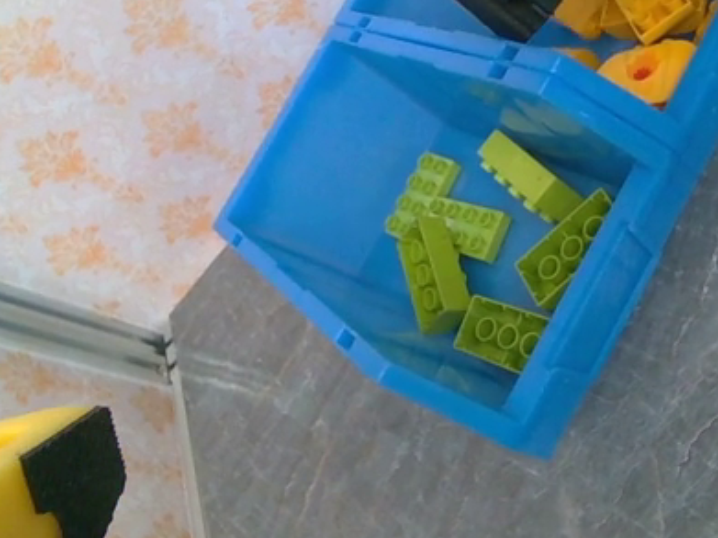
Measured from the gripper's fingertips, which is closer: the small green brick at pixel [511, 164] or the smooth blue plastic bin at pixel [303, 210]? the small green brick
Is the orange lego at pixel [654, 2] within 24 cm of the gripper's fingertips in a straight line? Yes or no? no
